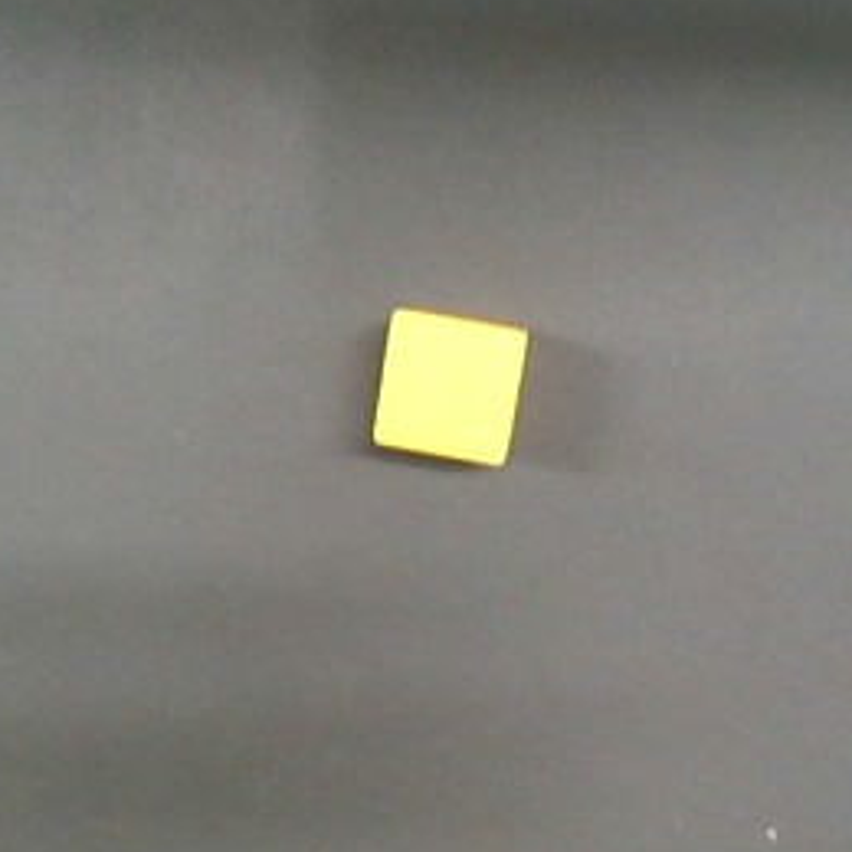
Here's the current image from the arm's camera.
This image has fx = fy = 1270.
Edge to edge, the block at (457,368) spans 5.2 cm.
The block at (457,368) is at a depth of 46.5 cm.
